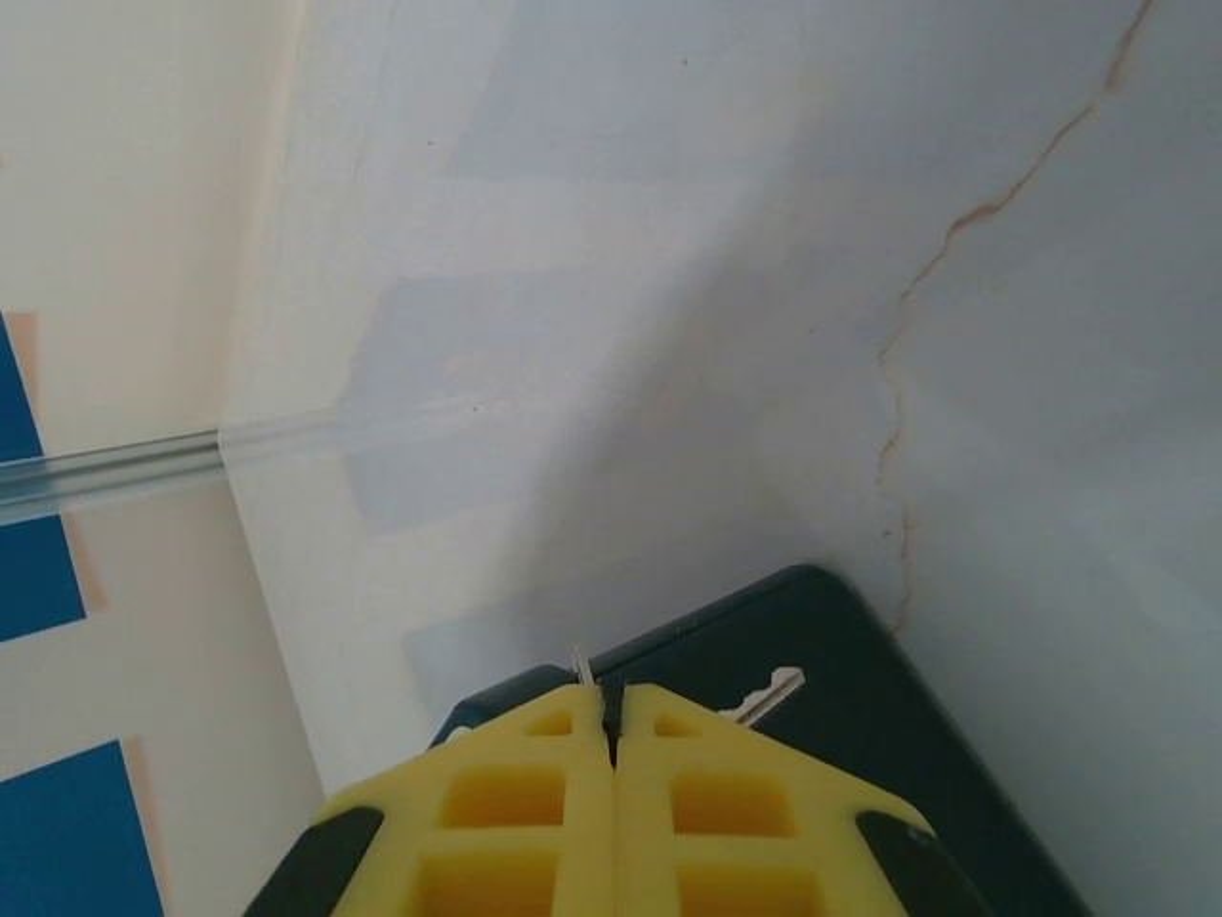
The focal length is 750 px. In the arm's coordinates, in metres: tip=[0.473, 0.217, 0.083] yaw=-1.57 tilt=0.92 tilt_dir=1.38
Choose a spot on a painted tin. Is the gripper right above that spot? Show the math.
Painted tin: pixel (898, 765)
Spot straight below the gripper: (922, 576)
Offset right in the picture ≈ 0.009 m (measured parallel to the ground, though from here the point appears left of the landing spot)
Offset up in the picture ≈ -0.027 m
Picture right, in the arm's axes = (cos(yaw), sin(yaw)) = (cos(-1.57), sin(-1.57)) = (0.001, -1.000)
Picture up, in the arm's axes = (-sin(yaw), cos(yaw)) = (1.000, 0.001)
Move = offset right × picture right + offset up × picture up = 0.009 × (0.001, -1.000) + (-0.027) × (1.000, 0.001) = (-0.027, -0.009) m
Goal = tip + move = (0.473, 0.217) + (-0.027, -0.009) = (0.446, 0.208) m
Length of the move = √((-0.027)² + (-0.009)²) = 0.028 m
Lined up (within 0.02 m)? 0.028 ≥ 0.02, so no
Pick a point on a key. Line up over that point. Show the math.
Key: pixel (770, 690)
Spot straight below the gripper: (922, 576)
Offset right in the picture ≈ -0.008 m
Offset up in the picture ≈ -0.016 m
Picture right, in the arm's axes = (cos(yaw), sin(yaw)) = (cos(-1.57), sin(-1.57)) = (0.001, -1.000)
Picture up, in the arm's axes = (-sin(yaw), cos(yaw)) = (1.000, 0.001)
Move = offset right × picture right + offset up × picture up = -0.008 × (0.001, -1.000) + (-0.016) × (1.000, 0.001) = (-0.016, 0.008) m
Goal = tip + move = (0.473, 0.217) + (-0.016, 0.008) = (0.457, 0.225) m
Length of the move = √((-0.016)² + 0.008²) = 0.018 m
Already lined up (within 0.02 m)? 0.018 < 0.02, so yes
